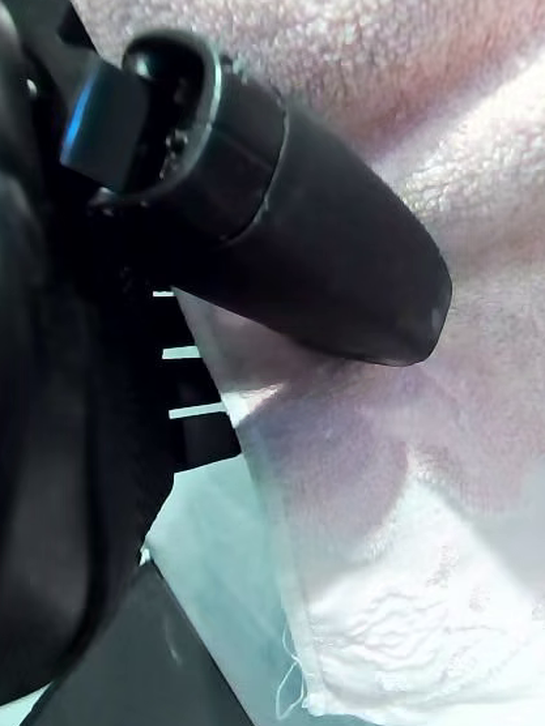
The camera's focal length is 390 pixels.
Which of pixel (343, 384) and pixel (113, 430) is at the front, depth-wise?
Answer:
Pixel (113, 430).
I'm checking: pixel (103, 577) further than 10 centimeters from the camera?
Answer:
No.
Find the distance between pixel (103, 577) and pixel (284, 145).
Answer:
Approx. 6.7 centimeters.
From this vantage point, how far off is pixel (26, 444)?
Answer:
Approx. 4.8 centimeters.
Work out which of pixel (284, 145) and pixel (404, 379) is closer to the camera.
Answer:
Pixel (284, 145).
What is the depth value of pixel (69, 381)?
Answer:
Approx. 5.5 centimeters.
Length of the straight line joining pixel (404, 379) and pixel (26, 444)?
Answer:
Approx. 8.4 centimeters.
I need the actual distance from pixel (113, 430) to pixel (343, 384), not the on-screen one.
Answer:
Approx. 5.9 centimeters.
